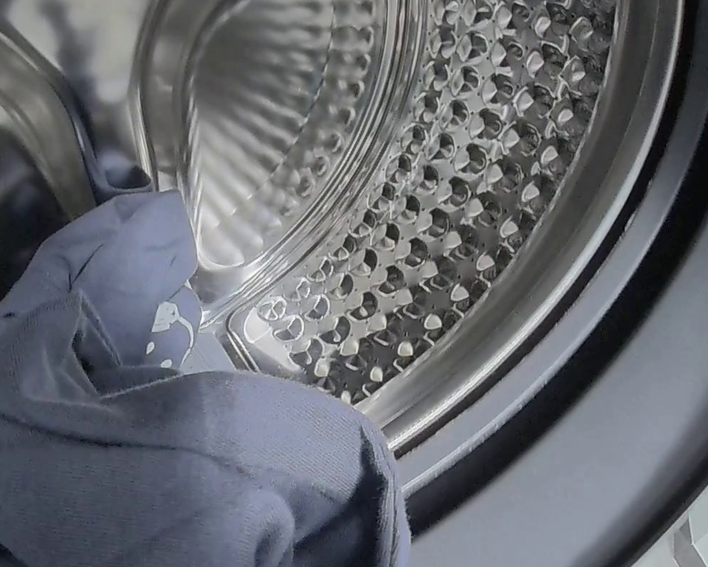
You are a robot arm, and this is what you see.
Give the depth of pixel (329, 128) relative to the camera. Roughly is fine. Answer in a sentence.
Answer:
Pixel (329, 128) sits about 299 mm away.
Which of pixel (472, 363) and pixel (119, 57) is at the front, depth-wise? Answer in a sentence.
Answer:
It looks like pixel (472, 363) is nearer.
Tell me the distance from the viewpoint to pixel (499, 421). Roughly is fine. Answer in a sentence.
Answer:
Pixel (499, 421) sits about 114 mm away.
